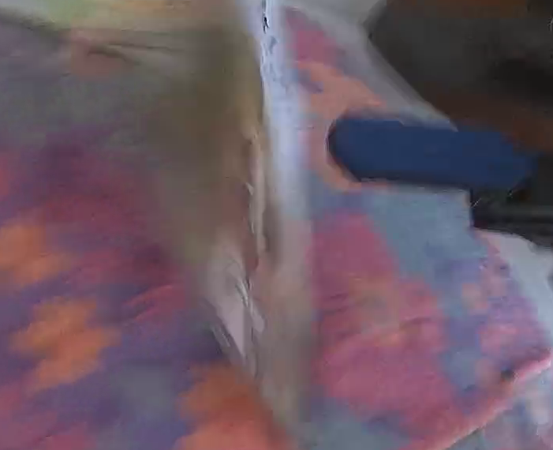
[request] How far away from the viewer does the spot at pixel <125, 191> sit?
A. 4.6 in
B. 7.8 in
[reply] B. 7.8 in
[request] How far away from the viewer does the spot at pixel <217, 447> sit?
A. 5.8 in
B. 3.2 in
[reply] A. 5.8 in
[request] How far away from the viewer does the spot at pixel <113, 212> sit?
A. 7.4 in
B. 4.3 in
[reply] A. 7.4 in
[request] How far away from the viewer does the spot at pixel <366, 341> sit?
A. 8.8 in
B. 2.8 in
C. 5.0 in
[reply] A. 8.8 in
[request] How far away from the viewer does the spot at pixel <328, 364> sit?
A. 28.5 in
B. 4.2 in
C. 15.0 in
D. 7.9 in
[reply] D. 7.9 in
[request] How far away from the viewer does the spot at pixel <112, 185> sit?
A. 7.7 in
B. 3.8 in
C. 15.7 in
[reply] A. 7.7 in
